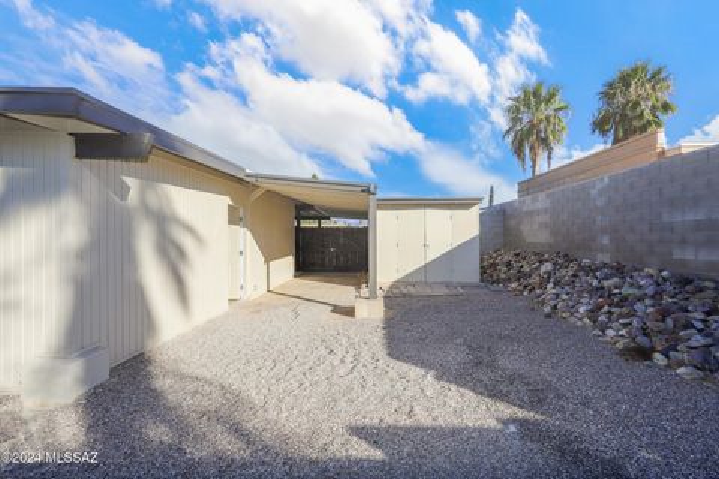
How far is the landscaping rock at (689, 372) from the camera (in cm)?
300.0
